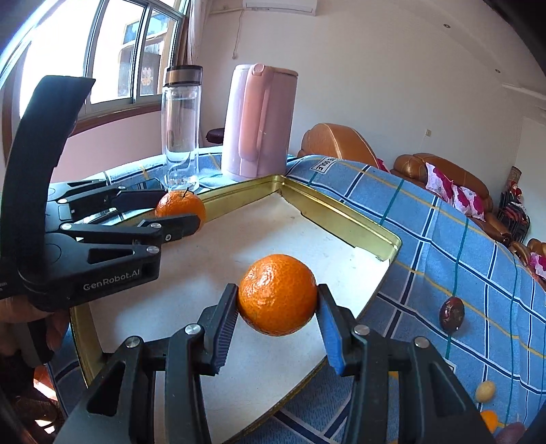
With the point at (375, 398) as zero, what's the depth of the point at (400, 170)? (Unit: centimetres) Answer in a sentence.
That's about 204.1 cm.
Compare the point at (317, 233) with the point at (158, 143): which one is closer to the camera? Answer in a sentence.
The point at (317, 233) is nearer the lens.
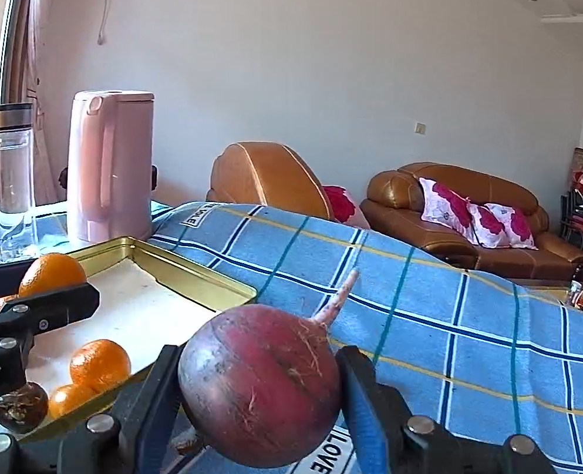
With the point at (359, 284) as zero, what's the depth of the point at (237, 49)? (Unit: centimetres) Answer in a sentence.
That's about 184.2 cm.
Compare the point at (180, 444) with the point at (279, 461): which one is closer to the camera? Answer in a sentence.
The point at (279, 461) is nearer the lens.
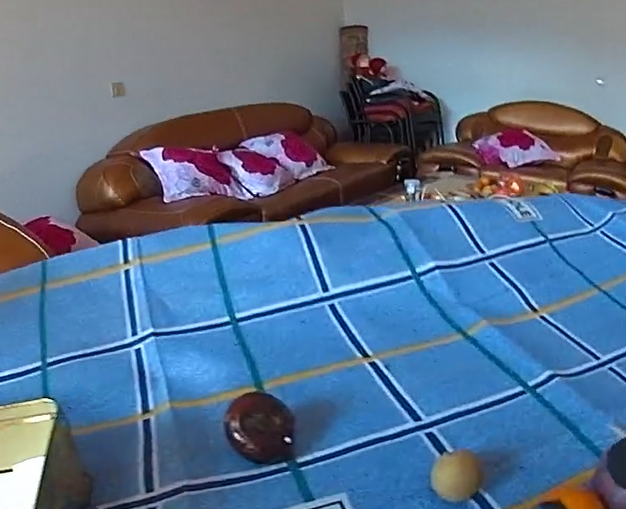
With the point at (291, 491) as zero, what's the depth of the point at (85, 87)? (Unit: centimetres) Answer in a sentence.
That's about 229.5 cm.
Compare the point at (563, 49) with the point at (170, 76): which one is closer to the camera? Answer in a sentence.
The point at (170, 76) is nearer the lens.
